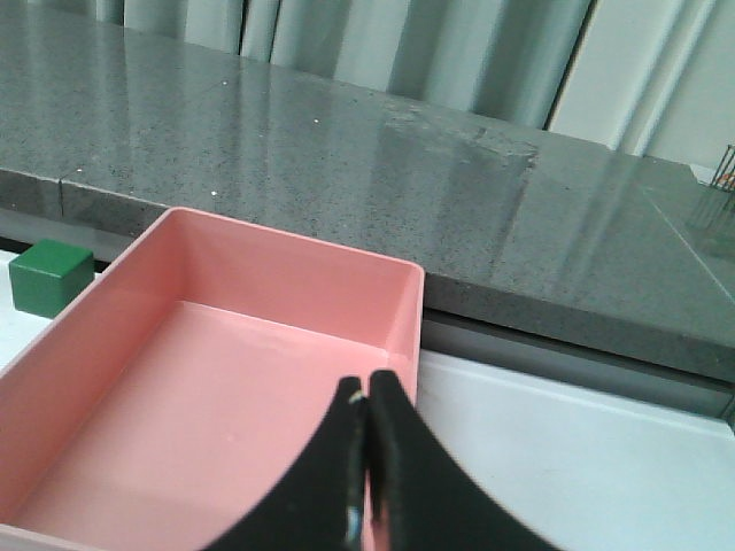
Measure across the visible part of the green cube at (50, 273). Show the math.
Actual span ≈ 6.7 cm
Endpoints: (40, 315), (58, 243)
Span in the image = √((58 − 40)² + (315 − 243)²) = 74 px
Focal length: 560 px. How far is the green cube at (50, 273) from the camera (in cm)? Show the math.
Distance from the camera = focal length × actual span ÷ span in the image = 560 × 6.7 ÷ 74 = 50.7 cm
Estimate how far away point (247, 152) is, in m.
0.70
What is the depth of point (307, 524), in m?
0.07
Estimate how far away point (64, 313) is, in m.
0.37
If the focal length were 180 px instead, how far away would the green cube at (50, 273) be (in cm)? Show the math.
Distance from the camera = focal length × actual span ÷ span in the image = 180 × 6.7 ÷ 74 = 16.3 cm
